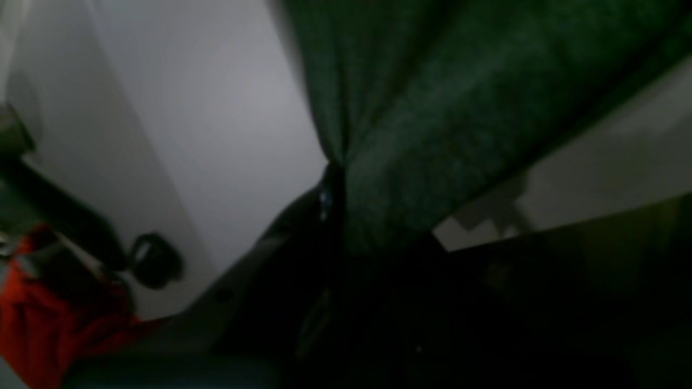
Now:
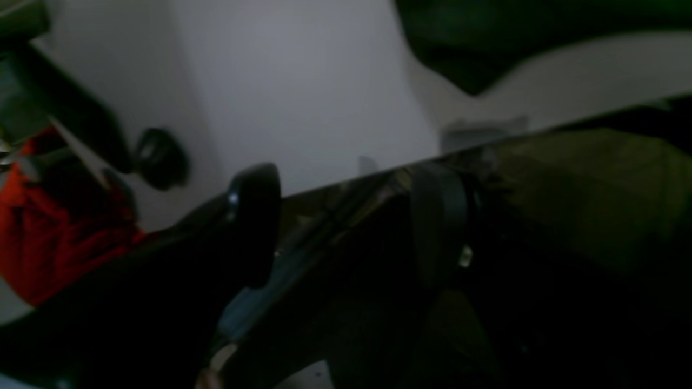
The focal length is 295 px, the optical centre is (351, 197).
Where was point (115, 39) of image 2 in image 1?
[104, 160]
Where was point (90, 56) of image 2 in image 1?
[81, 173]
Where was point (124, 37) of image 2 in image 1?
[112, 158]
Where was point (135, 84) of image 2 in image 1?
[125, 196]
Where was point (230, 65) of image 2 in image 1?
[212, 181]
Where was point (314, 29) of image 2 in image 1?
[284, 154]
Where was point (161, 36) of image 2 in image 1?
[146, 159]
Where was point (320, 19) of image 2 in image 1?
[288, 147]
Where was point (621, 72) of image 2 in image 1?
[556, 192]
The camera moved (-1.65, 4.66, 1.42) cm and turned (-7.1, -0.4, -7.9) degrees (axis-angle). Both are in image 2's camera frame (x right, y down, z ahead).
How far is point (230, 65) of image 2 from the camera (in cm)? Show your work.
Match in image 1: (212, 181)
Lens distortion: small
With the camera's turn undone = (212, 181) rotated by (7.1, 0.4, 7.9) degrees = (218, 125)
Shift in y = 125 - 65 = 60 px
Pixels from centre = 125 - 197 = -72 px
Depth = (focal length · move down - pixels from centre · move ahead) / shift = (295 · 4.66 - (-72) · 1.42) / 60 = (1374.7 - (-102.24)) / 60 = 1476.94 / 60 = 24.6 cm
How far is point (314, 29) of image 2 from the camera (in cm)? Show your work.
Match in image 1: (284, 154)
Lens distortion: small
With the camera's turn undone = (284, 154) rotated by (7.1, 0.4, 7.9) degrees = (294, 107)
Shift in y = 107 - 29 = 78 px
Pixels from centre = 107 - 197 = -90 px
Depth = (focal length · move down - pixels from centre · move ahead) / shift = (295 · 4.66 - (-90) · 1.42) / 78 = (1374.7 - (-127.8)) / 78 = 1502.5 / 78 = 19.3 cm
